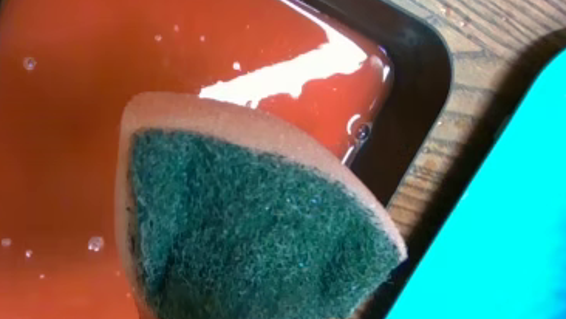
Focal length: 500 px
(1) Kindly provide the distance between the spot at [337, 229] and the spot at [385, 112]. (in cm) Digits only.
Solution: 16.8
(2) Can you tell me which is farther away, the spot at [10, 51] or the spot at [390, 109]?
Solution: spot at [390, 109]
(3) Between the spot at [8, 141] and the spot at [283, 312], which is further from where the shot was taken?
Solution: spot at [8, 141]
(4) The spot at [385, 112]: more than 60 cm from the lens or not? True or false?
Solution: false
(5) Which of the two, the spot at [337, 229] or the spot at [449, 208], is further from the camera?
Solution: spot at [449, 208]
